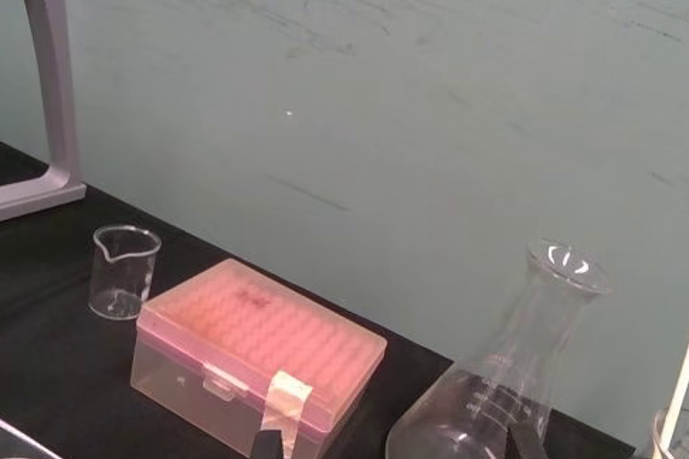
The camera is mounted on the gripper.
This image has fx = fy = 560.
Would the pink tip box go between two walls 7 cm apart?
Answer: Nope
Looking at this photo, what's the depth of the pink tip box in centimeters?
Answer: 28.5 cm
